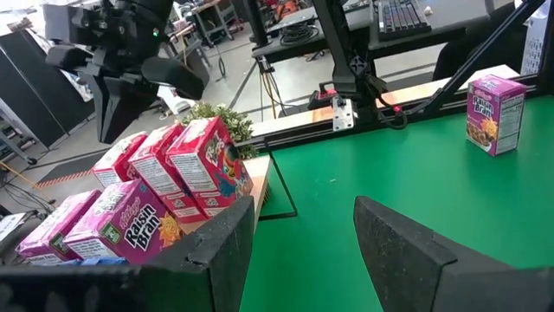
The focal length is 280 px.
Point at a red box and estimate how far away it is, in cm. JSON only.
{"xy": [202, 152], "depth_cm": 30.6}
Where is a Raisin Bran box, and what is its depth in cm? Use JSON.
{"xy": [43, 248], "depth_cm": 24.0}
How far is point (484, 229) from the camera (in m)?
0.40
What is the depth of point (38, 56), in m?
4.34
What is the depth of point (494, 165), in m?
0.47
